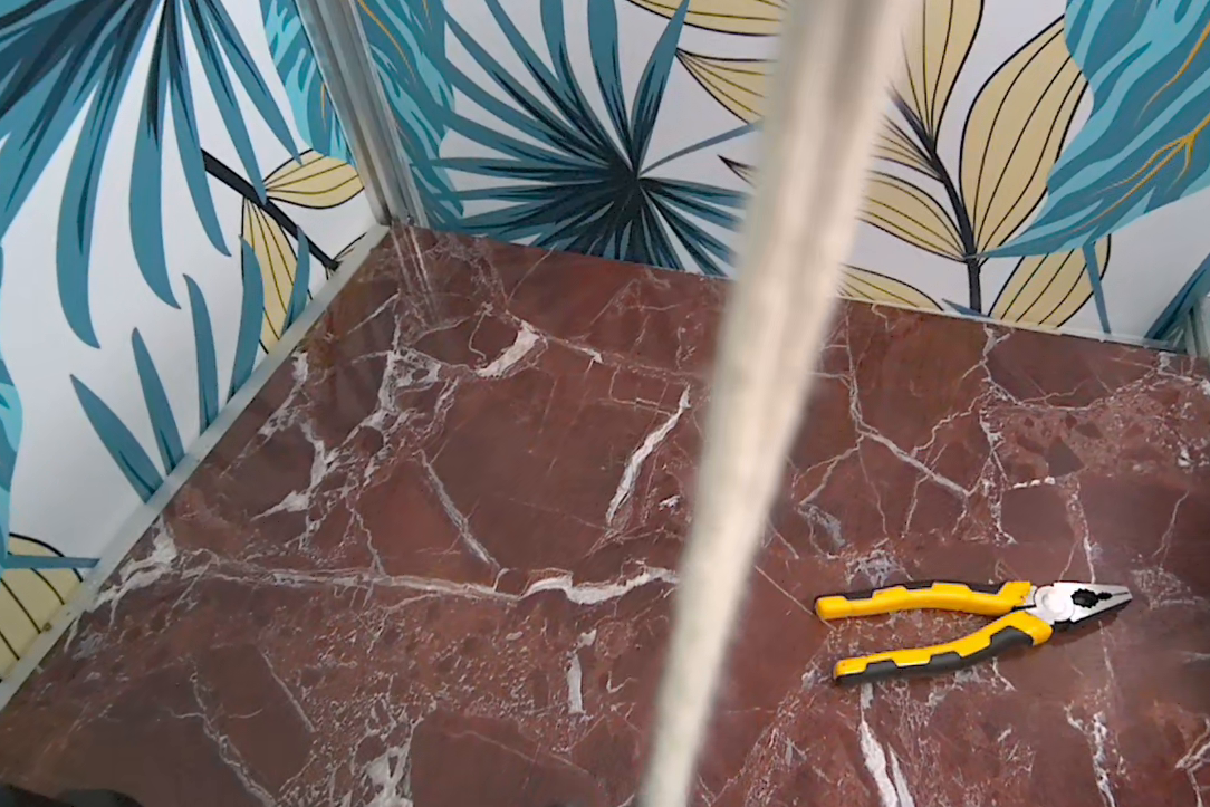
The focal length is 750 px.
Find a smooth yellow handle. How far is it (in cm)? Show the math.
Position in the image: (912, 594)
Endpoints: (816, 603), (1031, 595)
Span in pixels = √((1031 − 816)² + (603 − 595)²) = 215 px
Physical span ≈ 12.4 cm
Depth = focal length × physical span ÷ span in pixels = 750 × 12.4 ÷ 215 = 43.3 cm
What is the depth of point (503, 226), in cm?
79.3
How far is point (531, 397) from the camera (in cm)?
59.6
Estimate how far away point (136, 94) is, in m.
0.533
